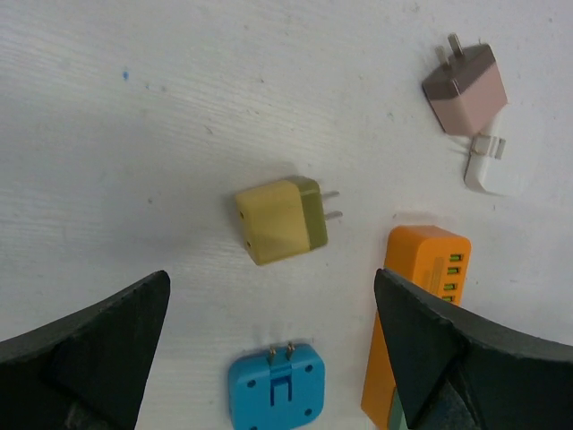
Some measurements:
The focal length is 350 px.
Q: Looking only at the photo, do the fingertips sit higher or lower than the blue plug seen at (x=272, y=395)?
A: Higher.
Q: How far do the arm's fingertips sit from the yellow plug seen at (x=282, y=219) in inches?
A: 1.8 in.
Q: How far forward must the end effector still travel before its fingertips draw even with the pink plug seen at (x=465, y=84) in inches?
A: 4.8 in.
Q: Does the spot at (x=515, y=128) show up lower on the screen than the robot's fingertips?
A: No.
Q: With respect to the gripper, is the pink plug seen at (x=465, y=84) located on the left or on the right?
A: Right.
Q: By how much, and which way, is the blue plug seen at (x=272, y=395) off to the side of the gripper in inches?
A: Left 0.2 in.
